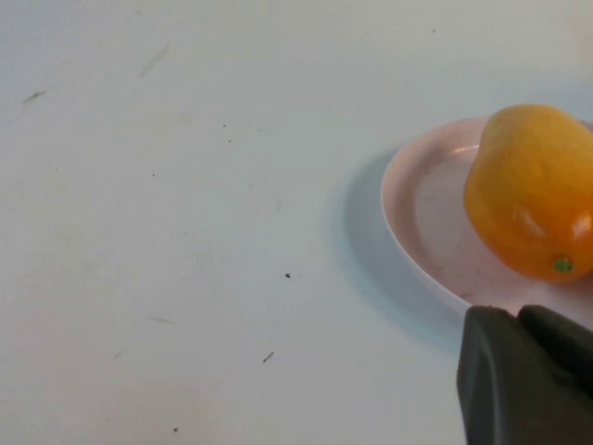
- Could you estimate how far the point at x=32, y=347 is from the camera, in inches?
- About 10.4 in
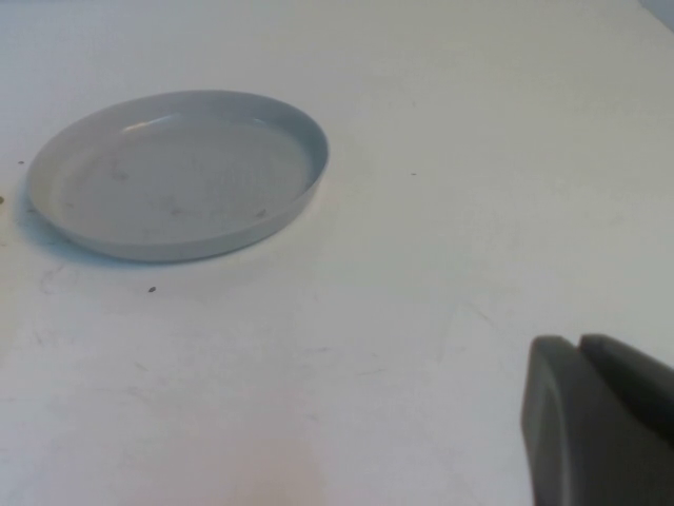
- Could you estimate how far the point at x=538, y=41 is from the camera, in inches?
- About 24.3 in
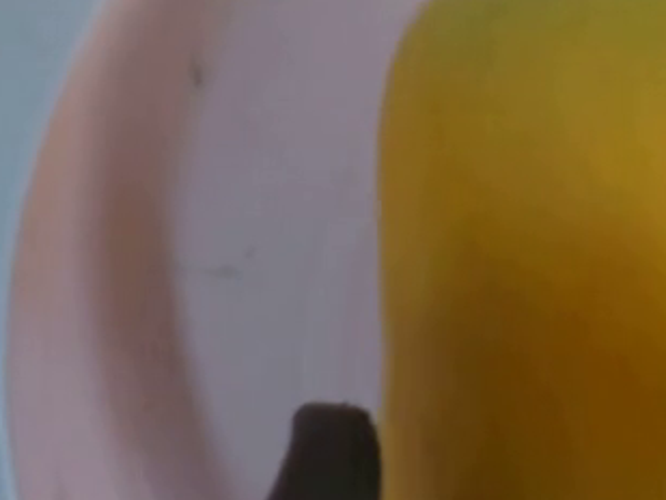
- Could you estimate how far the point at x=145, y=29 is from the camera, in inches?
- About 6.5 in
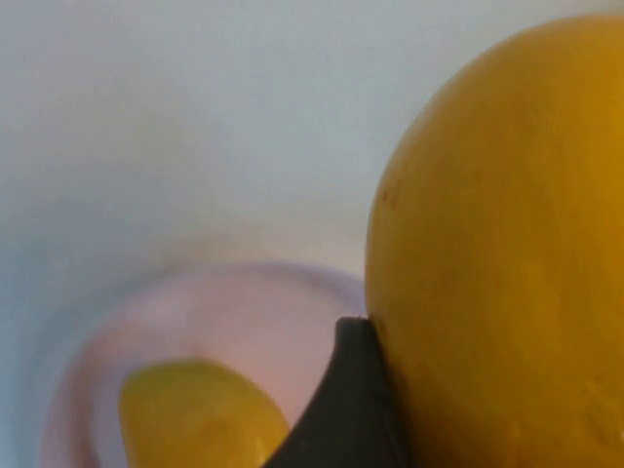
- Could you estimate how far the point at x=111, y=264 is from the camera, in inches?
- About 10.1 in
